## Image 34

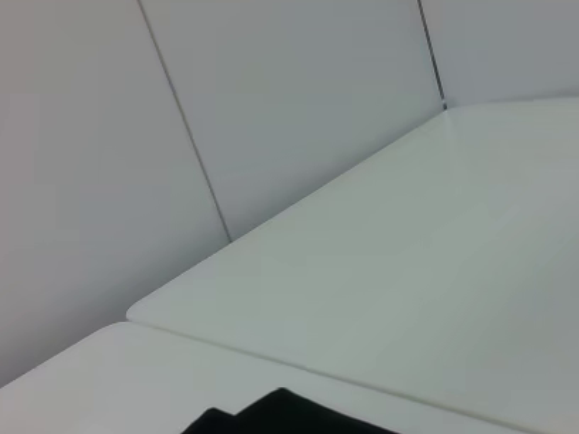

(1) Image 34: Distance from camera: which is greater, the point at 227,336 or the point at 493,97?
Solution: the point at 493,97
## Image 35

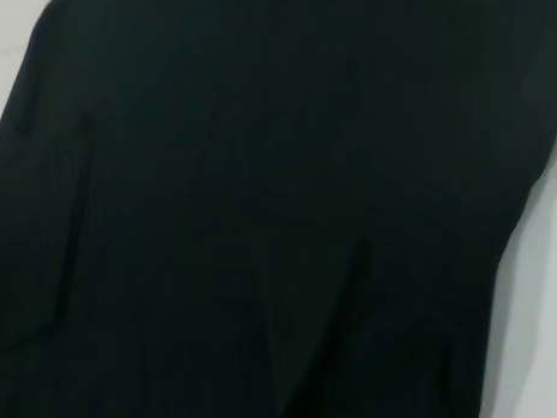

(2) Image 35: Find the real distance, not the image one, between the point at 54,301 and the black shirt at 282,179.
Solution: 163 mm
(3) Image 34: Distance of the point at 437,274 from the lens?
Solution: 740 mm
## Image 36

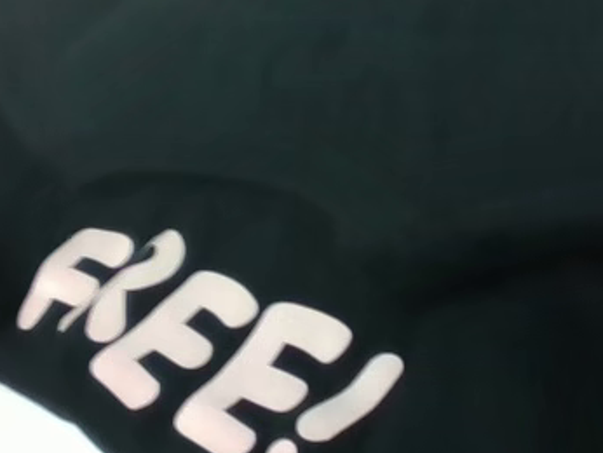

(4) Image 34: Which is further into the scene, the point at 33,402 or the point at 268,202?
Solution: the point at 268,202
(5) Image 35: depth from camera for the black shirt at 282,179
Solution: 361 mm
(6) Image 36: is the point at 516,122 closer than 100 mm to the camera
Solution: no
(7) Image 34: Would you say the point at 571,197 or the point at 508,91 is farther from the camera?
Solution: the point at 508,91
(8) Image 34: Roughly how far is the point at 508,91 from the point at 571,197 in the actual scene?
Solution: 372 mm
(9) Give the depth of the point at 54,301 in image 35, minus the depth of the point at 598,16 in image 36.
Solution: 76 mm
